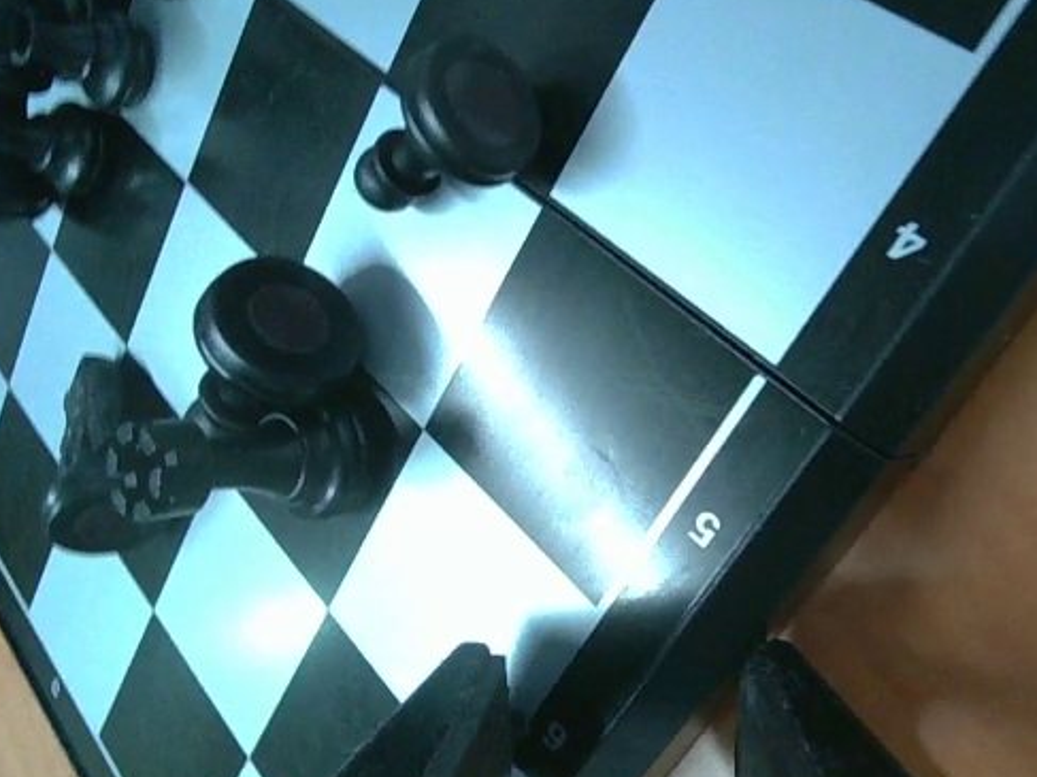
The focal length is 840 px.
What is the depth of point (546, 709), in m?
0.071
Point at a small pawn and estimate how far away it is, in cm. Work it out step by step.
Position in the image: (473, 118)
Edge pixels: (423, 52), (455, 180)
Size in pixels = √((455 − 423)² + (180 − 52)²) = 132 px
Real size ≈ 1.3 cm
Depth = focal length × real size / size in pixels = 840 × 1.3 / 132 = 8.3 cm
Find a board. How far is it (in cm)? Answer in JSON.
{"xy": [842, 111], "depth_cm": 7.8}
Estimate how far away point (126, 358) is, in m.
0.143
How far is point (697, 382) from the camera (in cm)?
8.5
